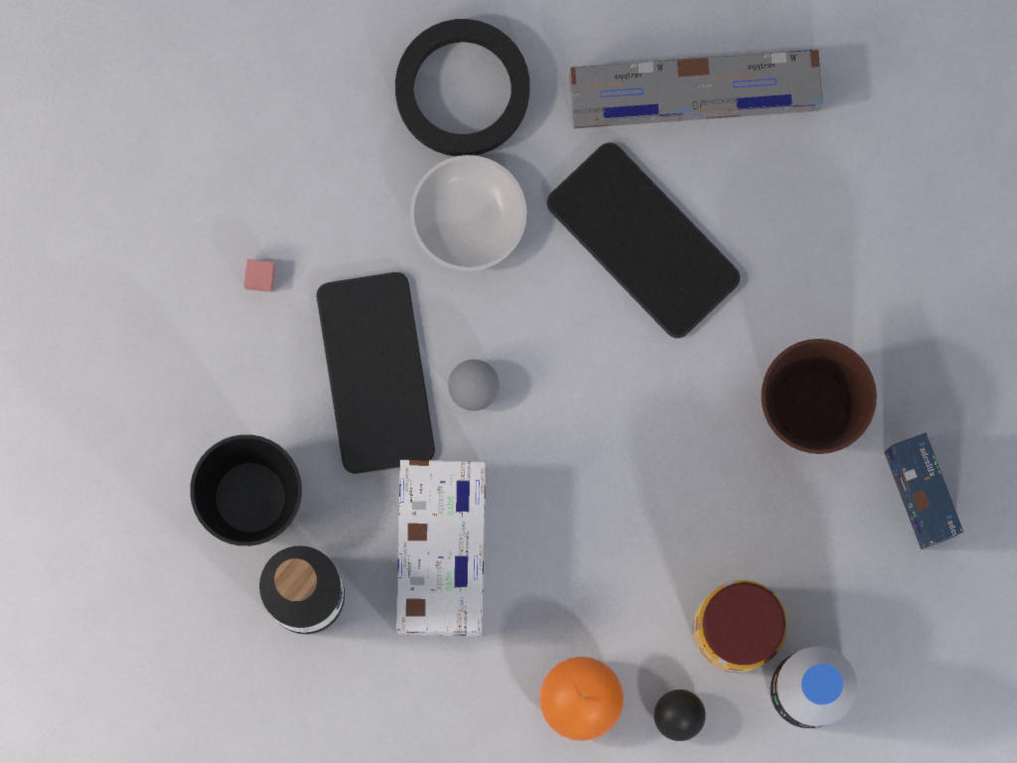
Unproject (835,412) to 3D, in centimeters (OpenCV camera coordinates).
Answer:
(25.3, 2.4, 356.4)

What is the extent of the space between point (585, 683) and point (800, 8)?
55.7 centimetres

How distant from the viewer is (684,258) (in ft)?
11.71

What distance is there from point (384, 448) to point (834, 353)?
1.162 feet

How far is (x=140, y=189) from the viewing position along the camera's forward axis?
3.58 meters

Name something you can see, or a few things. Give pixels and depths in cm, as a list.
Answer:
- ball [474, 384]: 352.7 cm
- box [923, 491]: 349.5 cm

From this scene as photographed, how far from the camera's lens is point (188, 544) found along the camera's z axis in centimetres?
355.3

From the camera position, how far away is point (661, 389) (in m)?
3.57

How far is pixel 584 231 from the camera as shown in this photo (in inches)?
140.61

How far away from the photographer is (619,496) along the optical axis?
356.0 centimetres

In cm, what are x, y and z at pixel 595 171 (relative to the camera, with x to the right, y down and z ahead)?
(6.7, -16.3, 357.6)

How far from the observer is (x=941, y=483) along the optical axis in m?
3.50

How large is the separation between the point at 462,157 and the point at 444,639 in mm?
372

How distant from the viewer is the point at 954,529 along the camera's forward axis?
11.460 ft

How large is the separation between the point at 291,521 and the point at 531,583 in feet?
0.67
